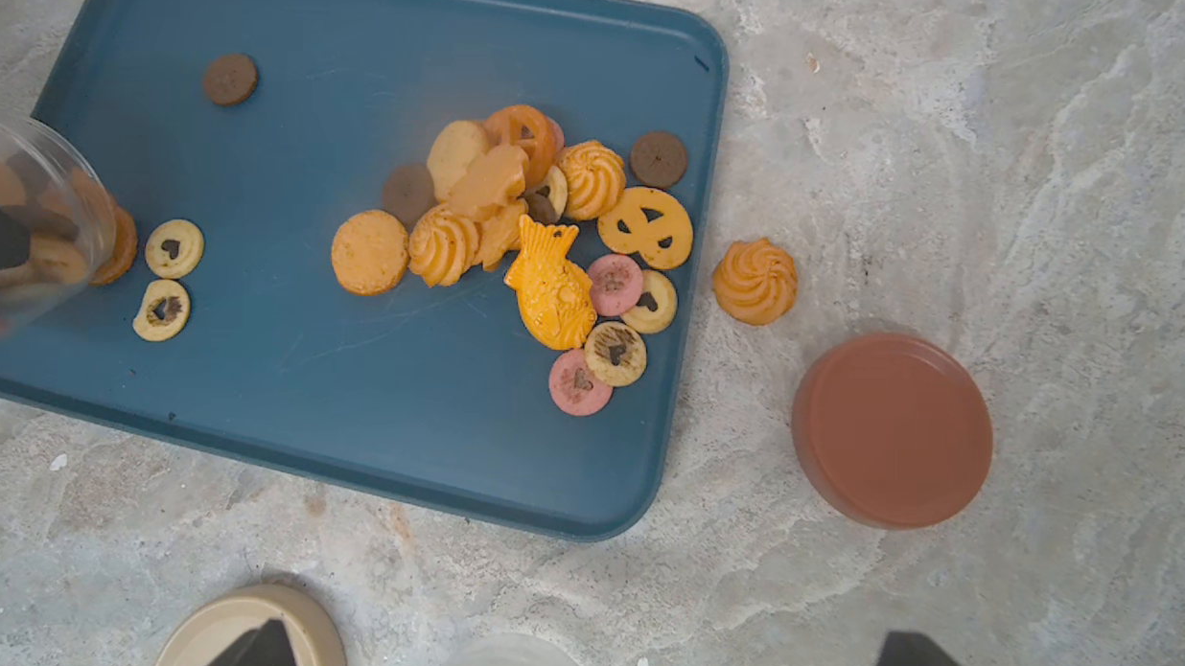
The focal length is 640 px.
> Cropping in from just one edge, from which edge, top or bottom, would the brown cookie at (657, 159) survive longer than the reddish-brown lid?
Bottom.
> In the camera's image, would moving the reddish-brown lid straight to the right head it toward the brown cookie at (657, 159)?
No.
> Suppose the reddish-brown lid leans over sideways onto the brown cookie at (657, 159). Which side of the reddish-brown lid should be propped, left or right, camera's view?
Left.
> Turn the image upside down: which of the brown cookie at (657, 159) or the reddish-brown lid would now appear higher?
The reddish-brown lid.
